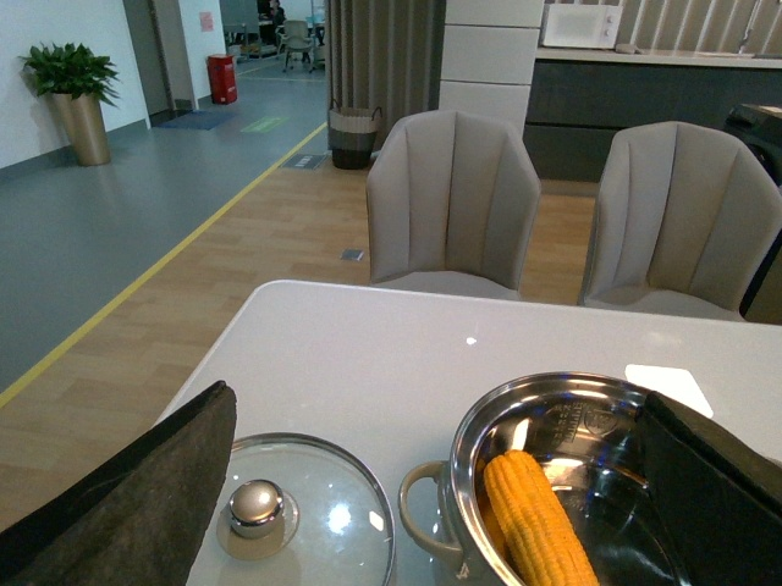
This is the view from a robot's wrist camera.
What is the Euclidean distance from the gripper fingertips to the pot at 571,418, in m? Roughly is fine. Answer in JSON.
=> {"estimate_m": 0.38}
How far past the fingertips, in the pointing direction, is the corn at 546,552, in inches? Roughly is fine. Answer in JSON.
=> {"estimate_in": 5}
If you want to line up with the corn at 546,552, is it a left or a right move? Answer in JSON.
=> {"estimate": "right"}
